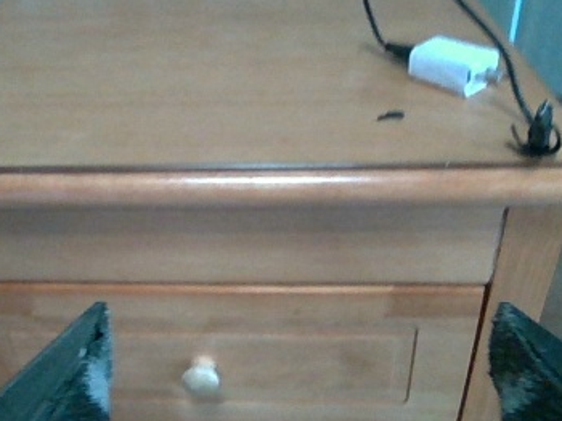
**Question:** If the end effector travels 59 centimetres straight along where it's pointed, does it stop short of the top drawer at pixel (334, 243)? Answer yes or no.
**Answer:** no

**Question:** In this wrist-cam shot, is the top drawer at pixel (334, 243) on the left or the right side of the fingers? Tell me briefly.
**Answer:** It's right for the top drawer at pixel (334, 243).

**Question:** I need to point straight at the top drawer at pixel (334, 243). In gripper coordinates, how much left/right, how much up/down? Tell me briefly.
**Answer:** Move 5.0 centimetres right and 15.9 centimetres down.

